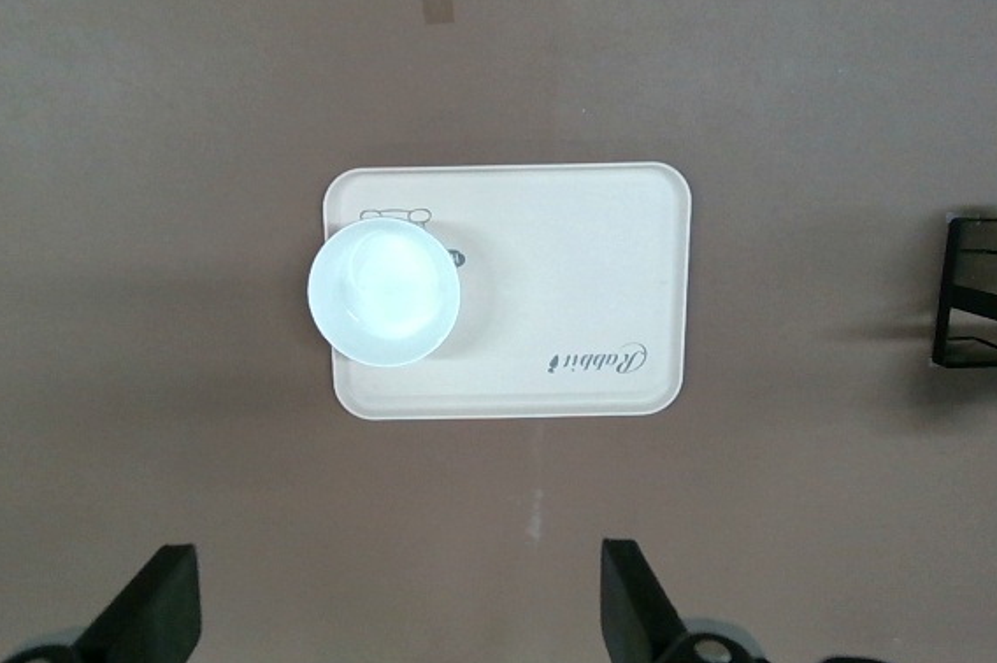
The white bowl at x=383, y=285, relative to the gripper: left side or right side?
left
Along the gripper's axis, how far is the white bowl at x=383, y=285 ahead of the jaws?
about 0.412 metres
